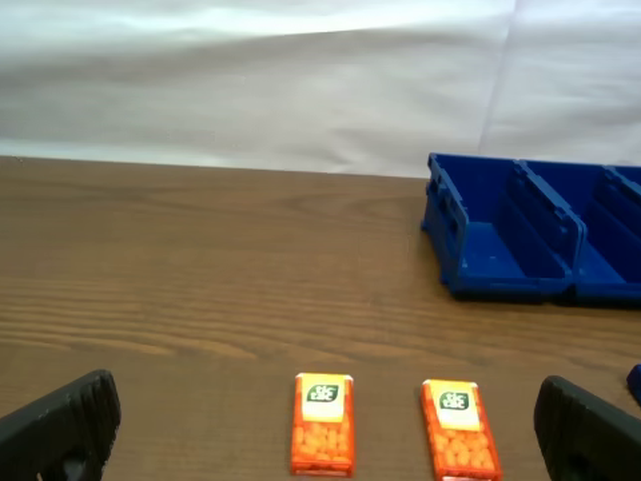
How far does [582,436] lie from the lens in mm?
74

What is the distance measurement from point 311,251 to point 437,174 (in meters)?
0.148

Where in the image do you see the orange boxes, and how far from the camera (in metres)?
[325,424], 0.261 metres

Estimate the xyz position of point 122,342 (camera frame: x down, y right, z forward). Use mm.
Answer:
(77, -150, 325)

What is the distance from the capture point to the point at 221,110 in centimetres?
57.9

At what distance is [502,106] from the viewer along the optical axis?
0.567 meters

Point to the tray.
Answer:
(581, 247)

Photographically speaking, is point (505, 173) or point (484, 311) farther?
point (505, 173)

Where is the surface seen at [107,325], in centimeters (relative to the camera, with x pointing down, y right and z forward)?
(6.7, -16.8, 33.9)

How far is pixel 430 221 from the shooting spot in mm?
467

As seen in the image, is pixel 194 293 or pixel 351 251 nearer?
pixel 194 293

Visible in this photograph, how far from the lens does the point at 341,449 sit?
249 millimetres

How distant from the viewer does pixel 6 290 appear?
1.204 ft

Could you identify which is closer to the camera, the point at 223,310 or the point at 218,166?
the point at 223,310

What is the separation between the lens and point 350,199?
0.550m

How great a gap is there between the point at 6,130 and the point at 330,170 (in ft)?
1.509

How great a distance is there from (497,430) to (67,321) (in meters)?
0.326

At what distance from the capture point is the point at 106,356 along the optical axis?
12.31 inches

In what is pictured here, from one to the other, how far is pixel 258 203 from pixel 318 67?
0.621ft
